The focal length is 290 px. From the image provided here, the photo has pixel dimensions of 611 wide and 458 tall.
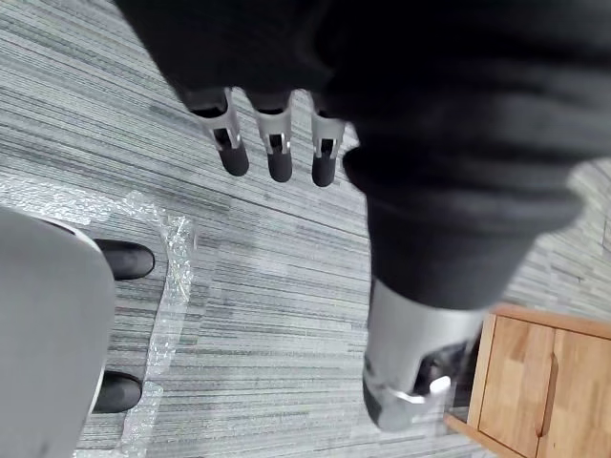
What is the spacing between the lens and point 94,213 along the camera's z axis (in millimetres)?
473

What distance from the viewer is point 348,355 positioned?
2.350 feet

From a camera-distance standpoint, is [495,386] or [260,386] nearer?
[260,386]

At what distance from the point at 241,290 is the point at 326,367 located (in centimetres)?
28.8

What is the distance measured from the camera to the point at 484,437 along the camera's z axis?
805mm

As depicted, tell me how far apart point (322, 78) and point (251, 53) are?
1.8 centimetres

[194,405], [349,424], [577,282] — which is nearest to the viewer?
[194,405]

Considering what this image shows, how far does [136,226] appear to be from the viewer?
0.499 metres

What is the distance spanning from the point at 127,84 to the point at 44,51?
118mm

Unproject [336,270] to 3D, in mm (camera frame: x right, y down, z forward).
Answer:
(58, 77, 696)

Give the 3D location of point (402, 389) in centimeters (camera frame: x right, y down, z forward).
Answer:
(2.7, 4.5, 8.6)

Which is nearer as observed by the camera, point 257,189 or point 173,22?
point 173,22

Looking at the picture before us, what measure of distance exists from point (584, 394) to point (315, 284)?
66.2cm

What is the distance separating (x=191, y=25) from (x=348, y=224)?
25.93 inches

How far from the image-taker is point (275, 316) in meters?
0.624

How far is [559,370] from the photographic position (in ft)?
2.309

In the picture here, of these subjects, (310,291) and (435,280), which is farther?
(310,291)

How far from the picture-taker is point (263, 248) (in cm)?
60.6

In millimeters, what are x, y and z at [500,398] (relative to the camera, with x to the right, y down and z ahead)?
(529, 448, 810)

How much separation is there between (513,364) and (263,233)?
0.782 m

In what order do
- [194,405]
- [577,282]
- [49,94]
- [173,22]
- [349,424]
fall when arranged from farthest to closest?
[577,282] > [349,424] > [194,405] > [49,94] > [173,22]

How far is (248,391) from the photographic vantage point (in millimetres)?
600

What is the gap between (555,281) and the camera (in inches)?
49.73
